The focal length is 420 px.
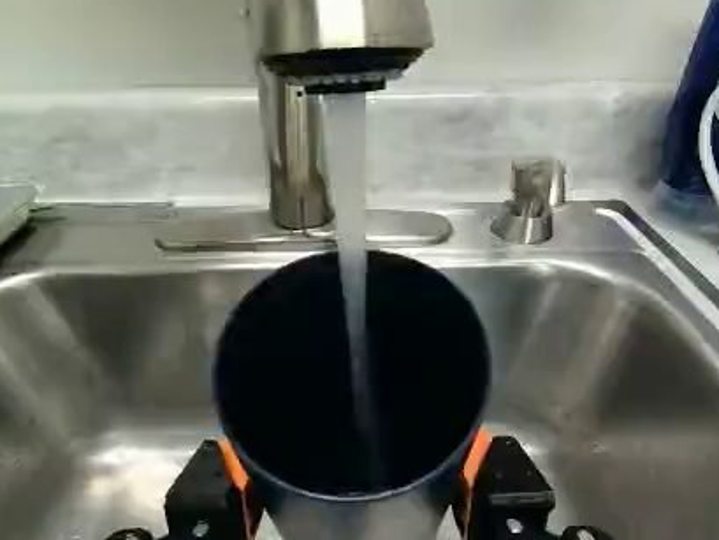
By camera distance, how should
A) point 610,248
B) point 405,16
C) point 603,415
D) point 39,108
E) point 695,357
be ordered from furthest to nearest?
point 39,108
point 610,248
point 603,415
point 695,357
point 405,16

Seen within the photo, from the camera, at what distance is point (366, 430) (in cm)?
18.3

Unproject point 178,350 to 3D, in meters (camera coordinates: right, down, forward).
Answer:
(-0.160, 0.072, 0.358)

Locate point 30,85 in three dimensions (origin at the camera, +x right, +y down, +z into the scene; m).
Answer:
(-0.298, -0.164, 0.402)

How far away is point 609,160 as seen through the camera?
424mm

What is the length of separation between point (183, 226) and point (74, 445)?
0.233 m

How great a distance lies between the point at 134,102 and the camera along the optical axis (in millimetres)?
395

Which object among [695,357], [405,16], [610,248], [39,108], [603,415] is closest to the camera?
[405,16]

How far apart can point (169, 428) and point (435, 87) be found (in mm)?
406

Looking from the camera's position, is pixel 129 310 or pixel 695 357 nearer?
pixel 695 357

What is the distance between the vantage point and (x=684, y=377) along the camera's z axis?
9.83 inches

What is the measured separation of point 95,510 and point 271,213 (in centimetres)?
31.5

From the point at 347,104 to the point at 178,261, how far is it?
251 mm

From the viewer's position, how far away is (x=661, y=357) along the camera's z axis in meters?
0.268

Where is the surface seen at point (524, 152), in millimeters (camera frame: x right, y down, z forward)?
(154, -107, 420)

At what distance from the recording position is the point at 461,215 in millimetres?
385

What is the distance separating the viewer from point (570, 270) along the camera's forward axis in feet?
1.064

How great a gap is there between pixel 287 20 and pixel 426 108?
0.998ft

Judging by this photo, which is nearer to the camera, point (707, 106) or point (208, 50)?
point (707, 106)

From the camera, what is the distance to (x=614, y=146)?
419 mm

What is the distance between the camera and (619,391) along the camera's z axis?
0.295 meters

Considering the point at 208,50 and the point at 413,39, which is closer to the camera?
the point at 413,39

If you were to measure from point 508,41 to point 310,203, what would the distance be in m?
0.228
